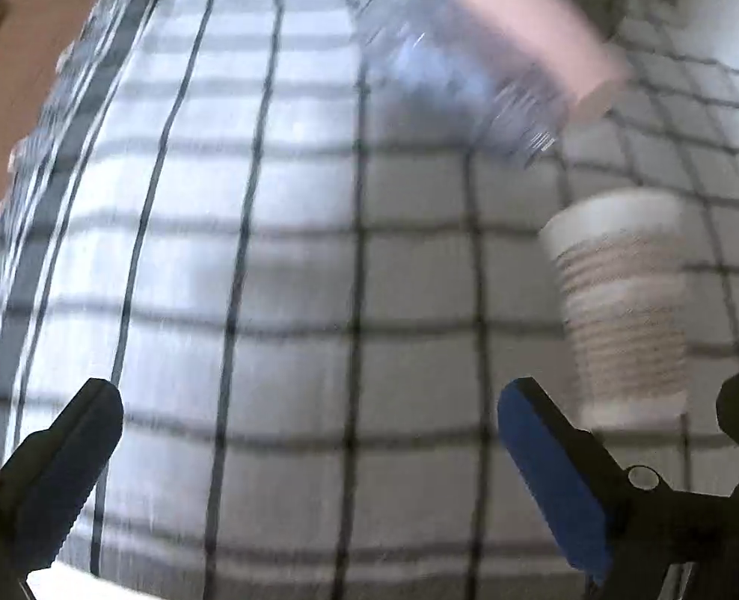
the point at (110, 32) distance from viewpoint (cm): 30
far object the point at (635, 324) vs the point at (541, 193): point at (541, 193)
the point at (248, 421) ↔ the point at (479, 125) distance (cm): 18
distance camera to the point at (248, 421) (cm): 20
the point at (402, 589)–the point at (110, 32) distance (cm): 44
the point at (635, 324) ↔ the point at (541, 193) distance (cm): 11
